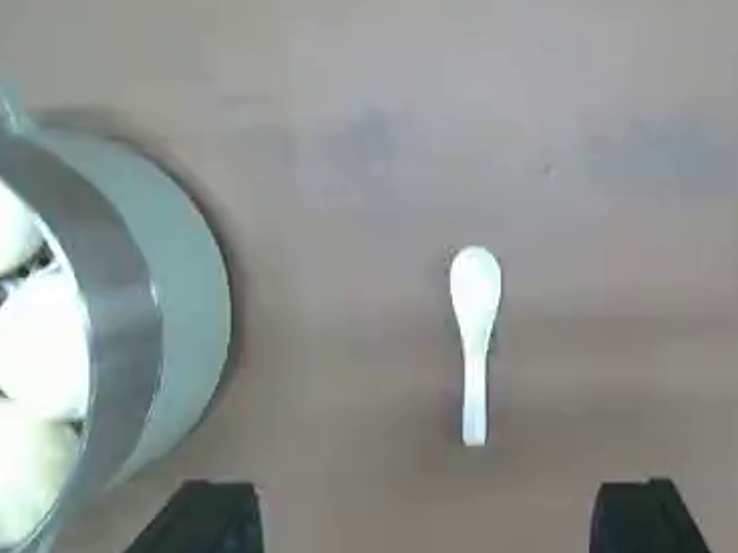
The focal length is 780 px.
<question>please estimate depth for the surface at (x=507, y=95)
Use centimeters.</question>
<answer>54.1</answer>
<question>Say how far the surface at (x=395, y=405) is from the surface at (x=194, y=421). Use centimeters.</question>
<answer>14.1</answer>
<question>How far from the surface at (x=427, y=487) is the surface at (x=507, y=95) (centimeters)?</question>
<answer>29.3</answer>
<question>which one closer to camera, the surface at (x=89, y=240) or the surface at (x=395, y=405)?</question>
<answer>surface at (x=89, y=240)</answer>
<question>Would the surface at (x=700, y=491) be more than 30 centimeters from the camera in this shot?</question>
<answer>Yes</answer>
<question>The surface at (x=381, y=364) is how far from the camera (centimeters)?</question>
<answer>57.5</answer>
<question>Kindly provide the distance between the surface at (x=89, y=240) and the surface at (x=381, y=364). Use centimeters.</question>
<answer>23.9</answer>
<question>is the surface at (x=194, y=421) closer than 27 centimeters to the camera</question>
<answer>No</answer>
